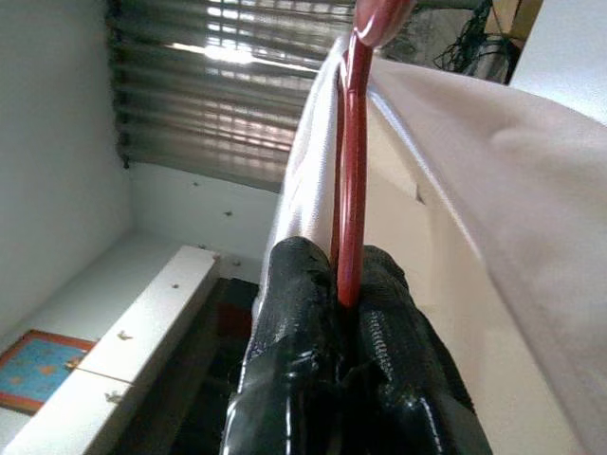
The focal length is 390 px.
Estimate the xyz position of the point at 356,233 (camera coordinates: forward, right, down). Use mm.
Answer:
(71, 10, 2)

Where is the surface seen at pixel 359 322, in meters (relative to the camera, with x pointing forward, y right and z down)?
(0.065, 0.009, 0.017)

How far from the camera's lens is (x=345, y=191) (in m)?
0.075

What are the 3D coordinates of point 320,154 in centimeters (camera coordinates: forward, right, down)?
(10.4, 0.4, -1.8)

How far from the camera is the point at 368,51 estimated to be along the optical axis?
0.252 feet

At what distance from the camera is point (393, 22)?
0.226 ft

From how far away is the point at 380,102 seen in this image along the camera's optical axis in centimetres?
12.1

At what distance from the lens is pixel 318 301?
2.52 inches

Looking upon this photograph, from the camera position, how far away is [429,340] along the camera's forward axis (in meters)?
0.062

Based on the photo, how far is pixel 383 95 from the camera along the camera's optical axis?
0.125 m

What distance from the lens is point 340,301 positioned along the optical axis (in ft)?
0.224

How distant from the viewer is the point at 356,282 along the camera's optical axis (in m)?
0.069

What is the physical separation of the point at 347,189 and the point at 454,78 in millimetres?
110
